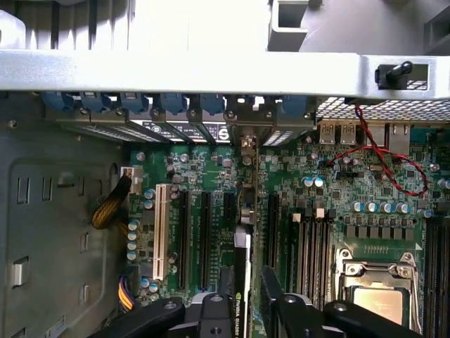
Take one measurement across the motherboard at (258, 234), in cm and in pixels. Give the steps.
Physical size: about 27.7 cm
Endpoints: (127, 238), (432, 230)
Apparent size = sqrt((432 - 127)^2 + (238 - 230)^2) = 305 px
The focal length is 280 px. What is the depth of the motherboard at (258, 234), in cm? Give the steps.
Distance = focal length * physical size / apparent size = 280 * 27.7 / 305 = 25.4 cm
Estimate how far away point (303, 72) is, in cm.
10.6
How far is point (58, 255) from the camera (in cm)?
17.4
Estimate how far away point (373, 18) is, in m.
0.268
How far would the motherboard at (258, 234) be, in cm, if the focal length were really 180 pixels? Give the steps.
Distance = focal length * physical size / apparent size = 180 * 27.7 / 305 = 16.3 cm
